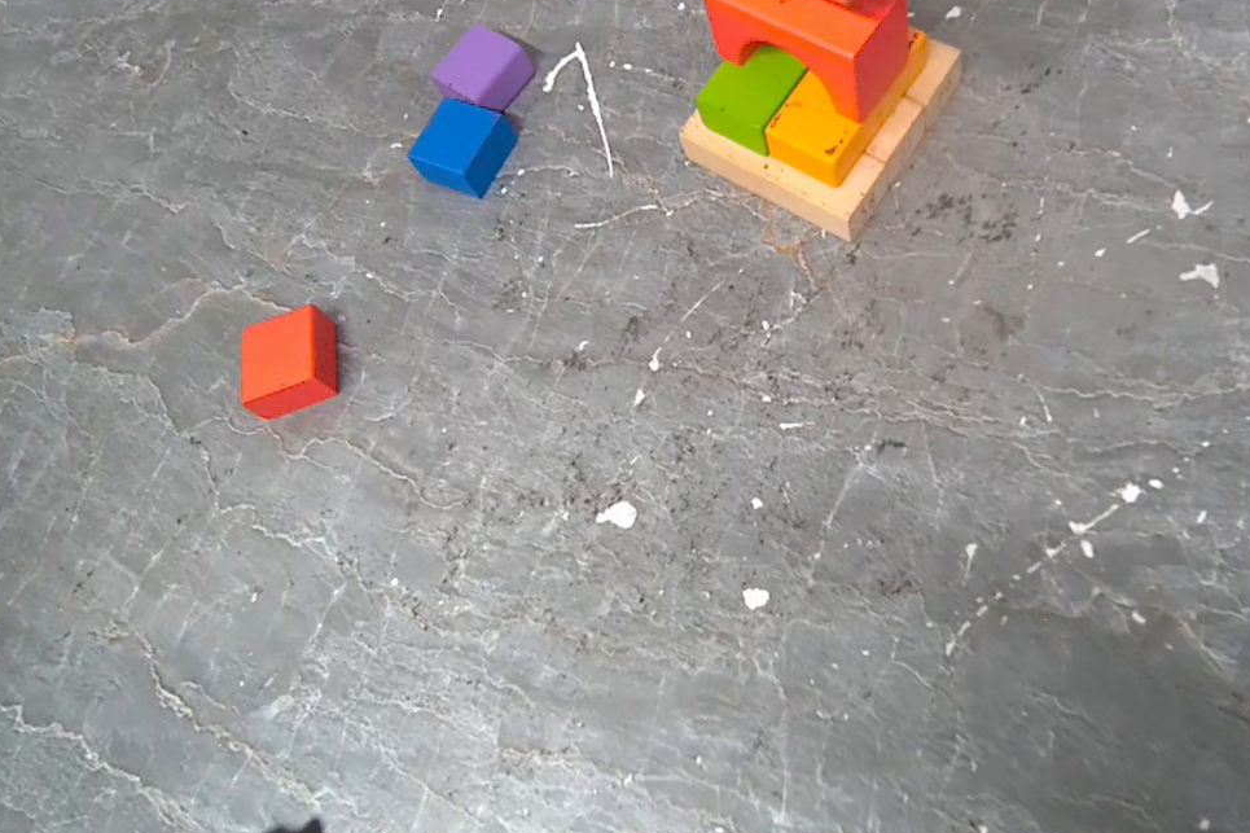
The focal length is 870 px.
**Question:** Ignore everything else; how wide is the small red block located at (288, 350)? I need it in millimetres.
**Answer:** about 33 mm

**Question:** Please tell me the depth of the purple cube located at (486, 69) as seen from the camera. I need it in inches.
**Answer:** about 13.8 in

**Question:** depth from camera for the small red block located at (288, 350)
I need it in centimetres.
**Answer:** about 31.5 cm

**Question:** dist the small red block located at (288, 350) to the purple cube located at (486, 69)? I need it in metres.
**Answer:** about 0.128 m

